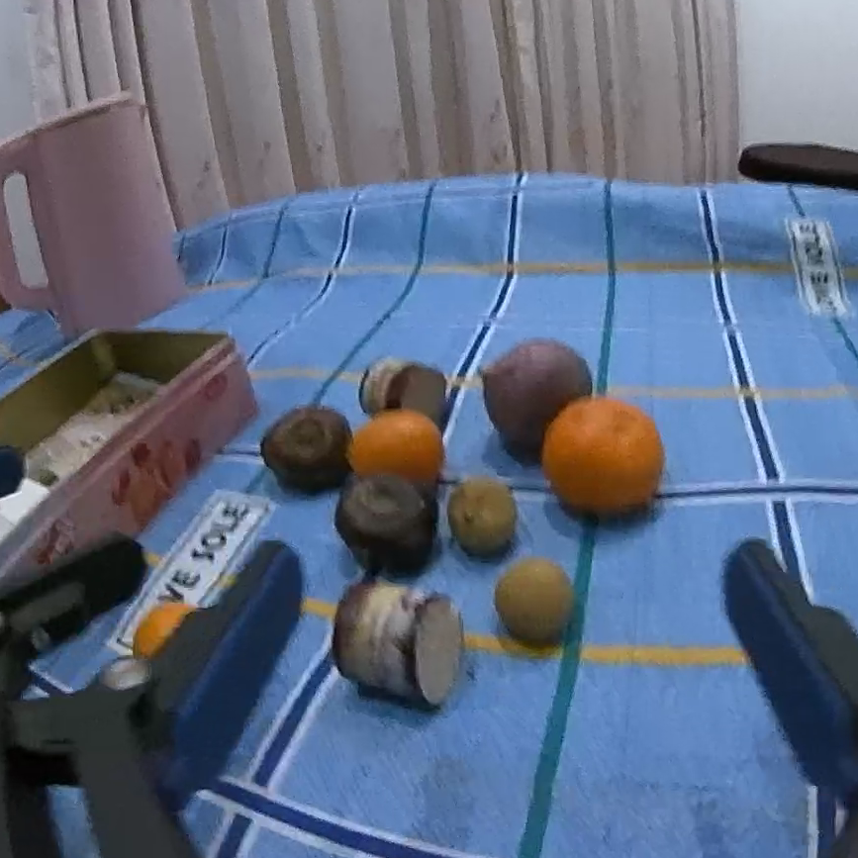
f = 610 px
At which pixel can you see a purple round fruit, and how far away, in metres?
x=533, y=391, 0.25 m
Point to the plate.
This photo doesn't show any plate.
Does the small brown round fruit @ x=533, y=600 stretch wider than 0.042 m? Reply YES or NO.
NO.
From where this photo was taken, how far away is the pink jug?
~0.43 m.
